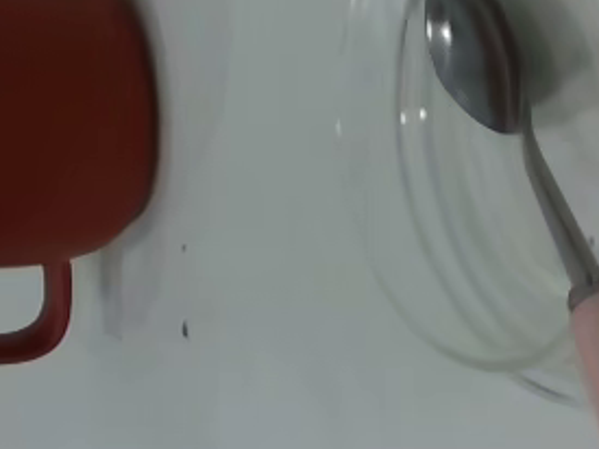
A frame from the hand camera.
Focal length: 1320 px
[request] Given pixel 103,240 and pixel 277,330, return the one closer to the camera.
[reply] Pixel 277,330.
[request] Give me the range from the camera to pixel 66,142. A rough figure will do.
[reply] 0.35 m.
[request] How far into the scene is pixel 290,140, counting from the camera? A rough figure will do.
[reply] 0.30 m.
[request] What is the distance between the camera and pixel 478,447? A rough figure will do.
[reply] 0.25 m.
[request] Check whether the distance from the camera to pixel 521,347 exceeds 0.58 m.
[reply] No.
